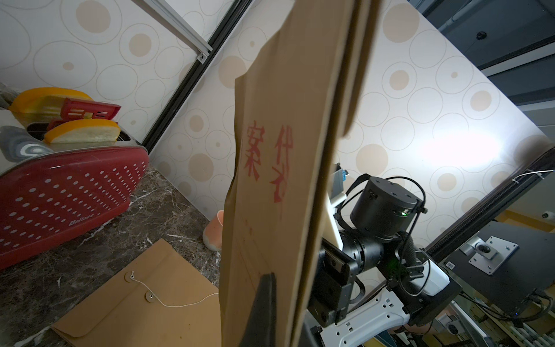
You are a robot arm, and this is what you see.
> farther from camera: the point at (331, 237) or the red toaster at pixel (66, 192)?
The red toaster at pixel (66, 192).
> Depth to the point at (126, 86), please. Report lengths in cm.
54.5 centimetres.
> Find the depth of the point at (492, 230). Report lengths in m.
0.676 metres.
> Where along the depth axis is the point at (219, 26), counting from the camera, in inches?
26.1 inches.
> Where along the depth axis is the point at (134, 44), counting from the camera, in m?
0.484 metres.
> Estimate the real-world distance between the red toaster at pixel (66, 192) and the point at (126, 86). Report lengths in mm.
374 millimetres.
